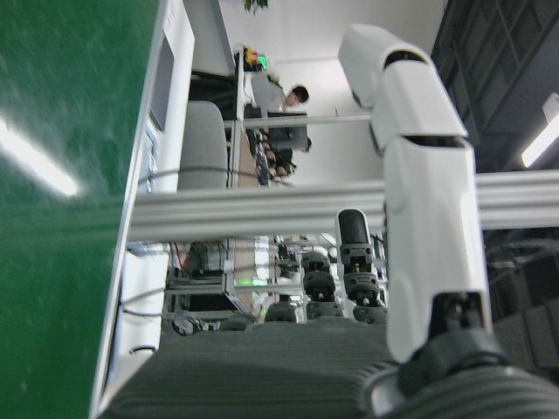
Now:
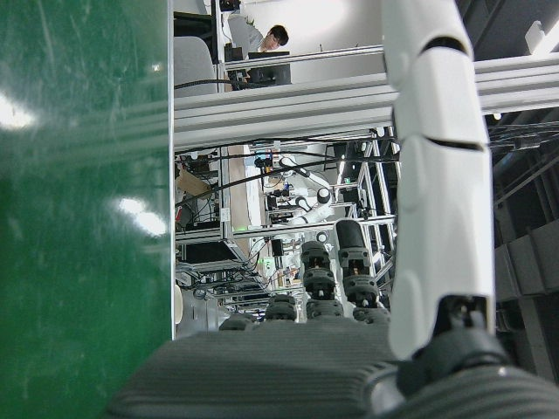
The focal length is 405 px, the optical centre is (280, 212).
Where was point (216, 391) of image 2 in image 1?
on the gripper
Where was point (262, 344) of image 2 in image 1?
on the gripper
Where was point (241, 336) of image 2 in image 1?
on the gripper
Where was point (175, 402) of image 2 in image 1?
on the gripper
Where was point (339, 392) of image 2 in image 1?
on the gripper
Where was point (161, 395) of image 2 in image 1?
on the gripper
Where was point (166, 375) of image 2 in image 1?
on the gripper
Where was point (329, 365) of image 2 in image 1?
on the gripper
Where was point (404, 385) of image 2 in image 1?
on the gripper
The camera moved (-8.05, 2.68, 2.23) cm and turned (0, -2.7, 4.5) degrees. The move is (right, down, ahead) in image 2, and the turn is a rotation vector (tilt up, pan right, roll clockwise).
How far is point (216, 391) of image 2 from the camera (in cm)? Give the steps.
Match in image 1: it moves with the camera, so can't triangulate
Depth by eye ≈ 8.4 cm
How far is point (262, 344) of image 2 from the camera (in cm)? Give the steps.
Match in image 1: it moves with the camera, so can't triangulate
Depth by eye ≈ 9.9 cm
